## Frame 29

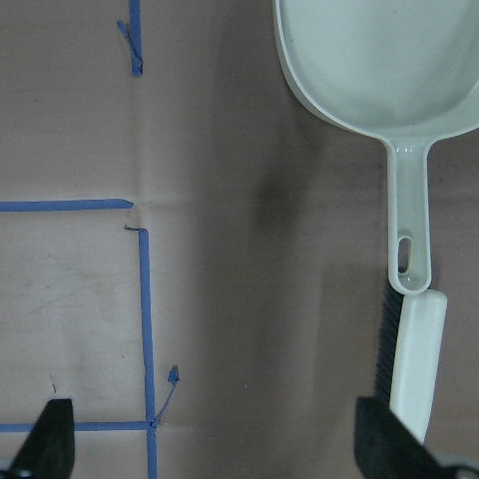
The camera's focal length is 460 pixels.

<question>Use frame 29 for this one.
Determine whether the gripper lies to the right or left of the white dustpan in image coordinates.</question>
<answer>Left.</answer>
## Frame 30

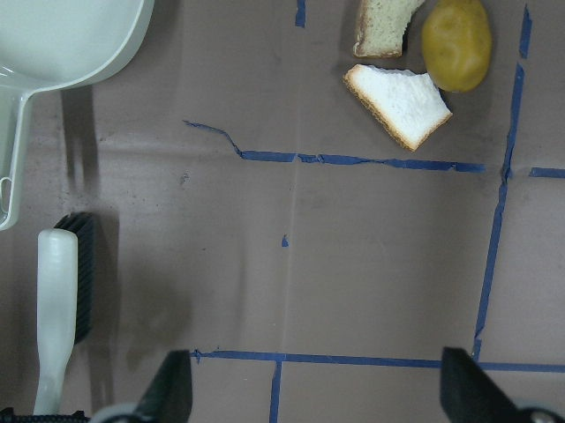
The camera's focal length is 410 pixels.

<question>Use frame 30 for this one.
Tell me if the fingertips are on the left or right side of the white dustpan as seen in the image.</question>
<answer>Right.</answer>
